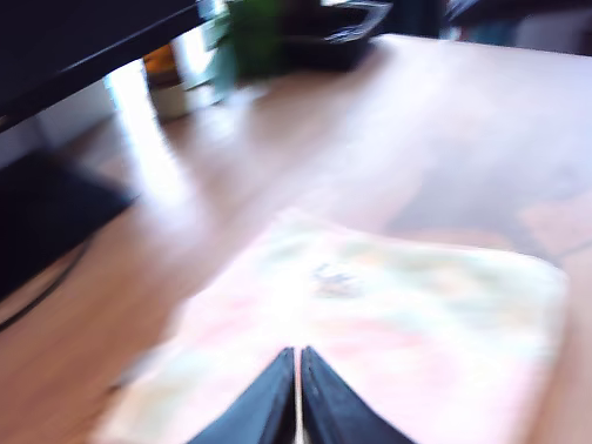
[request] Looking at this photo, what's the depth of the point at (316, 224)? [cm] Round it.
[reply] About 47 cm
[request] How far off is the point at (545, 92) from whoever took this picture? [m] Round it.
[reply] About 0.61 m
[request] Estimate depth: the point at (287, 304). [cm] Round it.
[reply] About 40 cm
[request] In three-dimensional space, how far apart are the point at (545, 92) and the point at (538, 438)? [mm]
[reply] About 426 mm
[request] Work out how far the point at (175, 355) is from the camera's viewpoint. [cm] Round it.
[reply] About 37 cm
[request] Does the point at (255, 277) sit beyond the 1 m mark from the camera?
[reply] No
